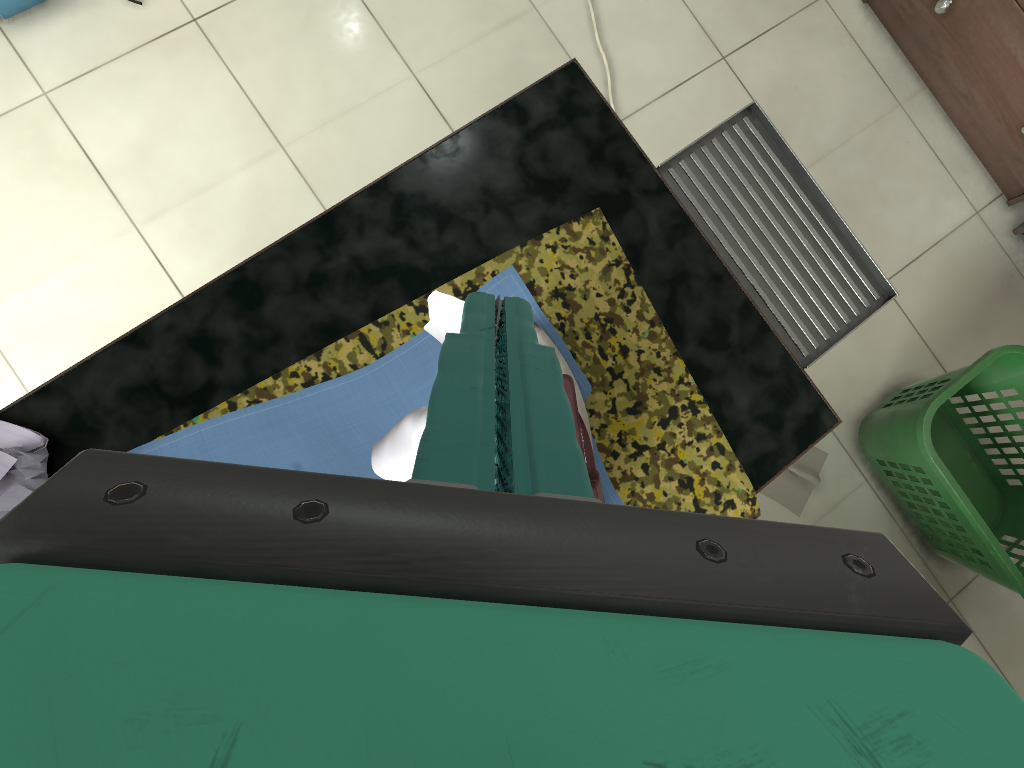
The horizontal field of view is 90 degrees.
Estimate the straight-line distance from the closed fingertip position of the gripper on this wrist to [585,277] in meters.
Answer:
0.48

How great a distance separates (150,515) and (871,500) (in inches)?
67.23

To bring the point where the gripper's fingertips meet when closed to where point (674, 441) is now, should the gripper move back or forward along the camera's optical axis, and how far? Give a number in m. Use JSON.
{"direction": "forward", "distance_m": 0.445}

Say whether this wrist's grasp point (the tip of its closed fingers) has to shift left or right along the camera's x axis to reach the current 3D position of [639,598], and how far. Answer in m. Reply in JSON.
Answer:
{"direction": "right", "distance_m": 0.023}

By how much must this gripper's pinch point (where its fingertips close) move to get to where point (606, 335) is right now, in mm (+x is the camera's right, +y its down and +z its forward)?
(129, -38, 448)

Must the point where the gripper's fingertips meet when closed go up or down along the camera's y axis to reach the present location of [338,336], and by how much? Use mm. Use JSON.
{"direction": "up", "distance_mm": 33}

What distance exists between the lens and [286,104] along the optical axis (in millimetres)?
1311

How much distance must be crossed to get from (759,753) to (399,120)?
4.986ft

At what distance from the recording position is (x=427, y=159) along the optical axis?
0.65 metres

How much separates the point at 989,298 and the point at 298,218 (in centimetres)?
196.9

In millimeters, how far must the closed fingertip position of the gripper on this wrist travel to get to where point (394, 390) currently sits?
432

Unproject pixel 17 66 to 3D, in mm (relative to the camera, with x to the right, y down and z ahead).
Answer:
(-1208, -776, 1242)

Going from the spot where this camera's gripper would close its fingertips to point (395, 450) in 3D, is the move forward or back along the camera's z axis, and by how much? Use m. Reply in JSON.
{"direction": "forward", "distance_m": 0.174}

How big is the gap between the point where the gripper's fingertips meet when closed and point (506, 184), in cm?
51.1

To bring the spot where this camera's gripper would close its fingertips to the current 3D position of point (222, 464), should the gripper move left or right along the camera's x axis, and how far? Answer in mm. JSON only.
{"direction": "left", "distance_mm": 36}

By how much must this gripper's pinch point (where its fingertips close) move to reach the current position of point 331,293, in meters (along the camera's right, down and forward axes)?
(-0.213, -0.085, 0.414)

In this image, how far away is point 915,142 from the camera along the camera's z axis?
1.52m

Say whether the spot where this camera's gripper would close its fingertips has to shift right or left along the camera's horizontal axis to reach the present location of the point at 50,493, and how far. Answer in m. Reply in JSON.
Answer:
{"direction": "left", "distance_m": 0.053}

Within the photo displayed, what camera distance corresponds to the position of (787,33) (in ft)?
4.96

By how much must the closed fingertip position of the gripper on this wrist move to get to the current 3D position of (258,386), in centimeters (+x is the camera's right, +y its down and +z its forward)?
(-29.2, 2.8, 39.2)
